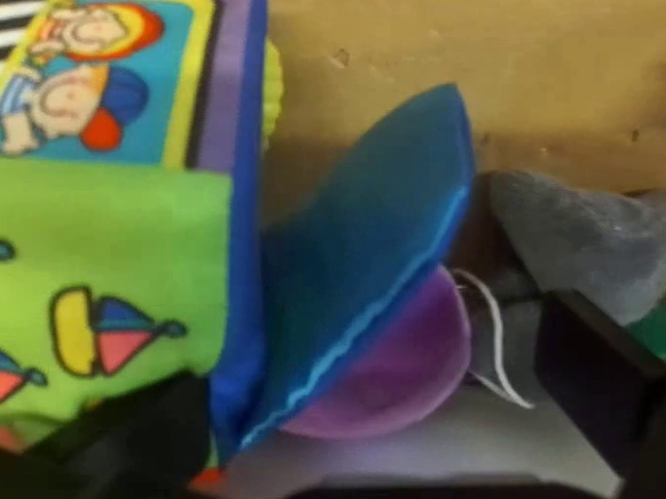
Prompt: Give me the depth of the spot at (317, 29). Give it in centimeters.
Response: 19.7

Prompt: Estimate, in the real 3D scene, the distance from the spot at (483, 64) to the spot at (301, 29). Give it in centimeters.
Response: 4.9

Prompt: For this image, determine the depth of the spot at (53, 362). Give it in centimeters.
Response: 11.1

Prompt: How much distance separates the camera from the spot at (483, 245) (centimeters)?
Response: 21.2

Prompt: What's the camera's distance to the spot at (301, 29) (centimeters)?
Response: 19.6

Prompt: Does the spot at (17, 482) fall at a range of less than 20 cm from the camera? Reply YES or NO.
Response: YES

